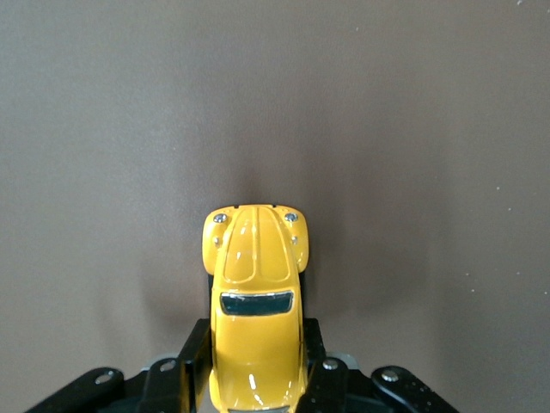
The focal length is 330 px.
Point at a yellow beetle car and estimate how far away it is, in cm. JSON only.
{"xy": [254, 244], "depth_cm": 13.0}
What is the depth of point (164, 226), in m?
0.159
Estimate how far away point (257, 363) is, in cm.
12.6
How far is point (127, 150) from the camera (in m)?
0.154
